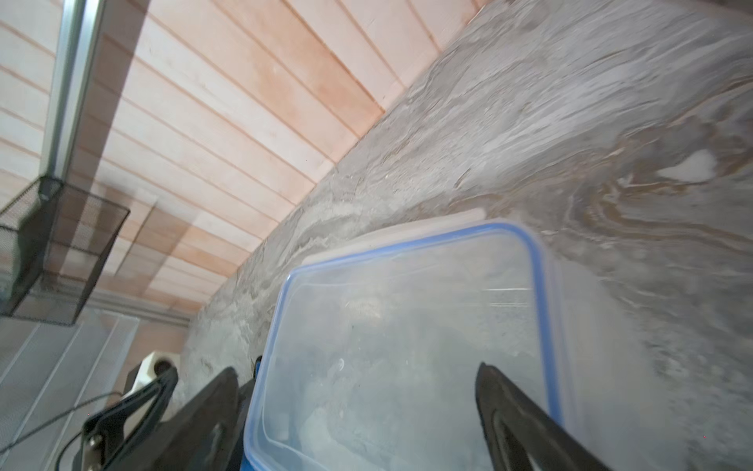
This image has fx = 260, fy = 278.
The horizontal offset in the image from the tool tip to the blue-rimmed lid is 0.03 m to the right.
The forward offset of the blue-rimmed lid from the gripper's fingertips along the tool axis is 0.15 m.
